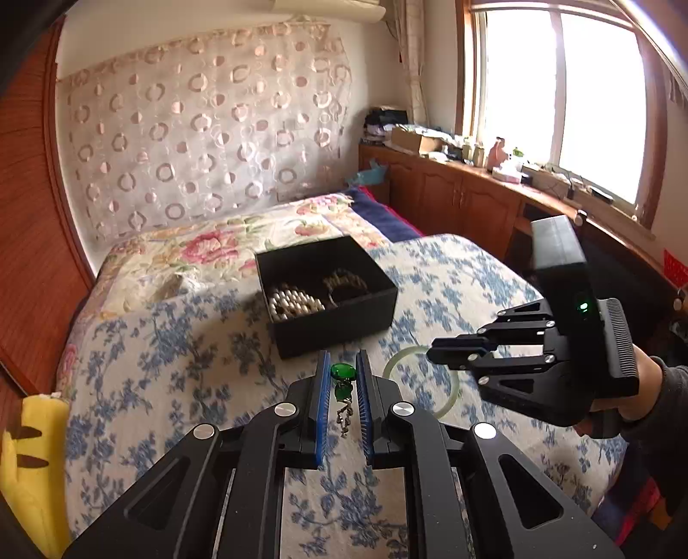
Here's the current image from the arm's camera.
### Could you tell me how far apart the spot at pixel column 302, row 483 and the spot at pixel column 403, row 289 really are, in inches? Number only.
10.4

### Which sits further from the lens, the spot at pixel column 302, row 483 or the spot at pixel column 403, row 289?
spot at pixel column 403, row 289

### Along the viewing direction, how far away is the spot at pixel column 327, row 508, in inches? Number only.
5.8

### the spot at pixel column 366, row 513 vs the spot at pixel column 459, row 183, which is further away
spot at pixel column 459, row 183

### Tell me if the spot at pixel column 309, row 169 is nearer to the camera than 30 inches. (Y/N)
N.

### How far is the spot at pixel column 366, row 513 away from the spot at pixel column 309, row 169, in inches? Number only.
86.9

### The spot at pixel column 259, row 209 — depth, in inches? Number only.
79.8

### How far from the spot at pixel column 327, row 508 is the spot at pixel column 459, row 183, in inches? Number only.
63.0

